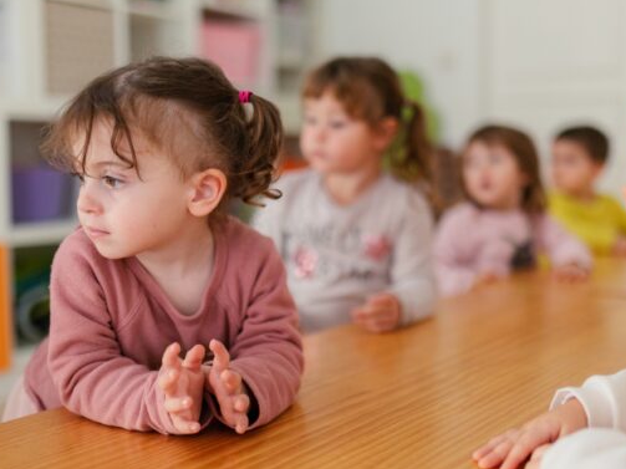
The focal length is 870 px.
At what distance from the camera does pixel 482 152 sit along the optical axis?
2.35 meters

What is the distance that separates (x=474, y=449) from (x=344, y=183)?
1.09m

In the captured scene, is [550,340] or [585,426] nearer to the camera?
[585,426]

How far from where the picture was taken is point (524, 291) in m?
1.77

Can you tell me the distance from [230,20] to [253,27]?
0.35 feet

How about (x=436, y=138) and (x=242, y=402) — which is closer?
(x=242, y=402)

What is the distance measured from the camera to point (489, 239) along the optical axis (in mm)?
2270

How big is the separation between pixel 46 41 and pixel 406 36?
6.03 feet

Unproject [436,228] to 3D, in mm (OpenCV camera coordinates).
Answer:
(404, -20, 2836)

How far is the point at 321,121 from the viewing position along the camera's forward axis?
1.79 metres

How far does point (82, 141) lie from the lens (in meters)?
0.92

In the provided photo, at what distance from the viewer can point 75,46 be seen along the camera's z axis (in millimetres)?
2782

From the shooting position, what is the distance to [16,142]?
3.09 metres

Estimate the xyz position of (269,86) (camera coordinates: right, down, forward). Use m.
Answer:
(-0.18, -0.61, 3.60)

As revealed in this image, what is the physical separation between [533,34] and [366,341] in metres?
2.77

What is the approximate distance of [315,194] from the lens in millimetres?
1828

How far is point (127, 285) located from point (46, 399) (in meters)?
0.20

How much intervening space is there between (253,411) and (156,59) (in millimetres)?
400

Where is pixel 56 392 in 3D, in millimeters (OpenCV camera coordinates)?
(-300, 185, 1037)

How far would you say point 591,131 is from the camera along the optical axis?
2898mm

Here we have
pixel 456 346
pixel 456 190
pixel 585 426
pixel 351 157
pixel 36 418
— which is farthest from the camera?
pixel 456 190

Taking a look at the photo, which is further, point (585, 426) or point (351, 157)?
point (351, 157)

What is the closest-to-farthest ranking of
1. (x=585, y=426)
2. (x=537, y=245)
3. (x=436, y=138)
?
(x=585, y=426), (x=537, y=245), (x=436, y=138)
